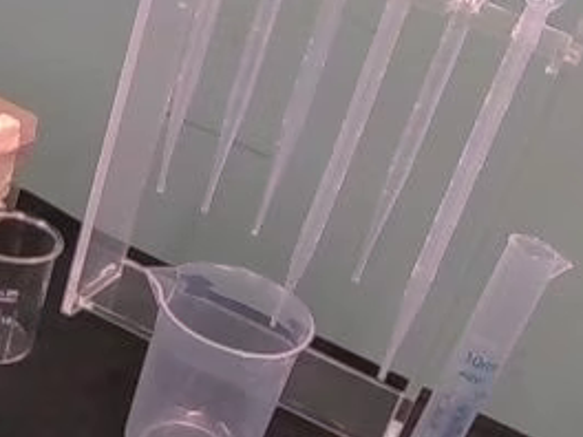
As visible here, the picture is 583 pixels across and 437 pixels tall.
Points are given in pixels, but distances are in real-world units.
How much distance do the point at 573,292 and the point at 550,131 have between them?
4.79 inches

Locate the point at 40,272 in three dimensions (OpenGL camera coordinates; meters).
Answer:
(-0.094, -0.020, -0.325)

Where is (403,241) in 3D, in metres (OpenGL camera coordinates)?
(0.082, -0.017, -0.643)

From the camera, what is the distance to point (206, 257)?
71.9 cm

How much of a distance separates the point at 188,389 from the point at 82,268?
4.10 inches

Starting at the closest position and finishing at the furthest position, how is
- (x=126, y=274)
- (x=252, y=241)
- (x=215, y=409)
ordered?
1. (x=215, y=409)
2. (x=126, y=274)
3. (x=252, y=241)

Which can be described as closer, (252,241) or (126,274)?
(126,274)

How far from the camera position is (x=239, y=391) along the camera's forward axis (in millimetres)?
290

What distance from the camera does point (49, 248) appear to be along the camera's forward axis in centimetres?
33.9

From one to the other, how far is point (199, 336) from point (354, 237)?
1.260 feet

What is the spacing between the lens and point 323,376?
39.7 cm

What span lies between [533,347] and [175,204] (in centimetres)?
30.6

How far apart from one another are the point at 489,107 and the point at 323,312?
1.284 feet

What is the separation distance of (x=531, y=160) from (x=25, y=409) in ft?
1.393

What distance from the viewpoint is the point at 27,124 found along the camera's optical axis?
412 mm

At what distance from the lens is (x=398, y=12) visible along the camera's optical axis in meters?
0.330

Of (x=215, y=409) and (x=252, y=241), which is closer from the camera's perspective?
(x=215, y=409)

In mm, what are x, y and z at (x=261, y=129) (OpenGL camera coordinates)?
(-23, 68, -663)

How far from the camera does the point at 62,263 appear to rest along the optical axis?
41.4cm

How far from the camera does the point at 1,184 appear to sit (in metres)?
0.410

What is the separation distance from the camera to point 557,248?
635mm

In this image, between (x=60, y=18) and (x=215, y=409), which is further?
(x=60, y=18)

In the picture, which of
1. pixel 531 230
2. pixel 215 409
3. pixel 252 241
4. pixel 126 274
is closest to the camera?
pixel 215 409
